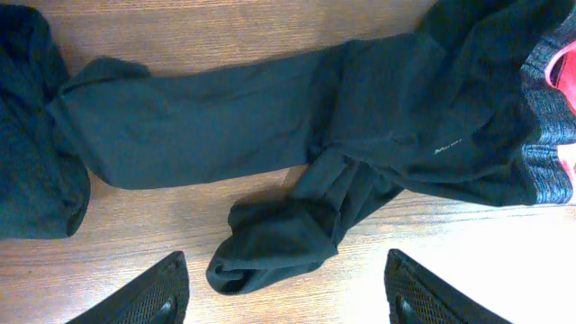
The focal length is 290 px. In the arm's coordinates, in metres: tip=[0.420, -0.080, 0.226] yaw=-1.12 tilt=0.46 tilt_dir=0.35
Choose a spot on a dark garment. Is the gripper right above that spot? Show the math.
Dark garment: at (45, 184)
Spot straight below the gripper: (277, 192)
Offset right in the picture ≈ -0.214 m
Offset up in the picture ≈ 0.010 m
Picture right, in the arm's axes = (cos(yaw), sin(yaw)) = (cos(-1.12), sin(-1.12)) = (0.436, -0.900)
Picture up, in the arm's axes = (-sin(yaw), cos(yaw)) = (0.900, 0.436)
Move = offset right × picture right + offset up × picture up = -0.214 × (0.436, -0.900) + 0.010 × (0.900, 0.436) = (-0.084, 0.197) m
Goal = tip + move = (0.420, -0.080) + (-0.084, 0.197) = (0.336, 0.117) m
Length of the move = √((-0.084)² + 0.197²) = 0.214 m
Lined up (within 0.02 m)? 0.214 ≥ 0.02, so no
